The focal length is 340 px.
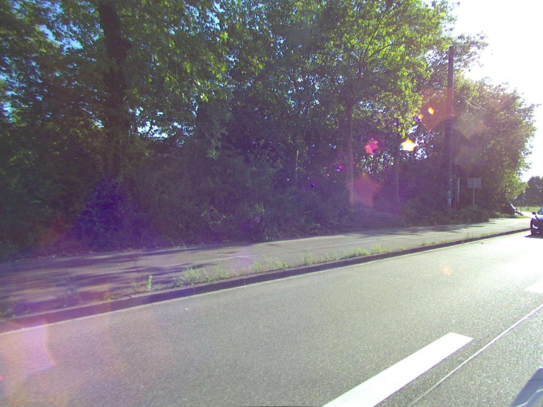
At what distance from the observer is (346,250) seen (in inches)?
342

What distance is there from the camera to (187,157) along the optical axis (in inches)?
467

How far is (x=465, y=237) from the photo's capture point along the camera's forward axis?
12752mm

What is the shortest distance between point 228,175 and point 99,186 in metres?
5.49

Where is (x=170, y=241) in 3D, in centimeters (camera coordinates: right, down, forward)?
(-274, 100, 924)

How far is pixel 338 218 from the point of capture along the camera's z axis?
604 inches

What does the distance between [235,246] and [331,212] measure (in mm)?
6259

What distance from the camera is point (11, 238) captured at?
777 centimetres

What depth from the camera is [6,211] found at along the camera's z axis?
309 inches

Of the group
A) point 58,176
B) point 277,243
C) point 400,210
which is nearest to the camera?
point 58,176

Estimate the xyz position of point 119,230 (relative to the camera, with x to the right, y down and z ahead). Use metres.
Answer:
(-3.90, 0.66, 8.76)

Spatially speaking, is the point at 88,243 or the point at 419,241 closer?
the point at 88,243

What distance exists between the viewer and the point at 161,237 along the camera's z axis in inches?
365

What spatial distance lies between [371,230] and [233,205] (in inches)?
255

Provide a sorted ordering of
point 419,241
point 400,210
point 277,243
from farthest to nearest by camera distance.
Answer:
1. point 400,210
2. point 419,241
3. point 277,243

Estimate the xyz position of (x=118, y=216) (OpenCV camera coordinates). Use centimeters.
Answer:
(-416, 34, 931)

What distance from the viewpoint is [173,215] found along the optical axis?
31.5 ft

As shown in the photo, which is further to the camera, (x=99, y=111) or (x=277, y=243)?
(x=277, y=243)

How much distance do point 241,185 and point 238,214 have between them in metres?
1.05

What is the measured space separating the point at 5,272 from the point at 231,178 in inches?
259

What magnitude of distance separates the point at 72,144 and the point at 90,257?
238 inches

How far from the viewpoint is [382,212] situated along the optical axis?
16.4m

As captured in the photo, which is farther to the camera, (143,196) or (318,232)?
(318,232)
